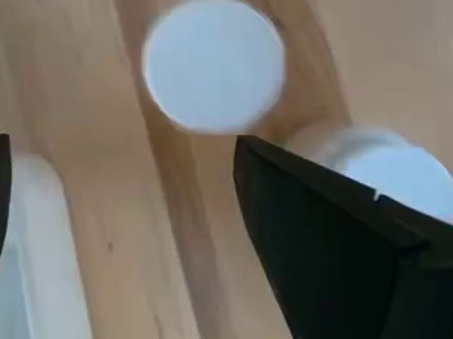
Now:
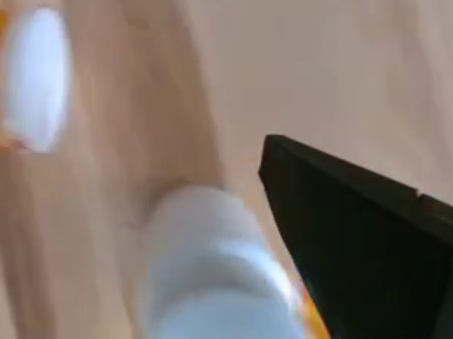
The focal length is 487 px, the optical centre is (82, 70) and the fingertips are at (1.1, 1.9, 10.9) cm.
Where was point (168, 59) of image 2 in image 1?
[303, 46]
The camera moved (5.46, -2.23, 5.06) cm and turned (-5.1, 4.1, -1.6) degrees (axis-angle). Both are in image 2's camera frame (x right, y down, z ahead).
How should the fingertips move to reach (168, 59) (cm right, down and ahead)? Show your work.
Same point in image 1: (303, 46)
Lens distortion: small
Corrected for the turn = (303, 46) rotated by (5.1, -4.1, 1.6) degrees = (265, 9)
Disparity in x = 265 - 168 = 97 px
Pixels from centre = 265 - 82 = 183 px
Depth = (focal length * move right - pixels from centre * move ahead) / disparity = (487 * 5.46 - 183 * 5.06) / 97 = (2659.02 - 925.98) / 97 = 1733.04 / 97 = 17.9 cm
Right of the camera = (x - centre x) * depth / focal length = (168 - 82) * 17.9 / 487 = 3.2 cm
Down from the camera = (y - centre y) * depth / focal length = (59 - 70) * 17.9 / 487 = -0.4 cm
Offset = (right, down, depth) - fingertips = (3.2, -0.4, 17.9) - (1.1, 1.9, 10.9) = (2.1, -2.3, 7.0) cm
Would closing now pinch that exact spot? no
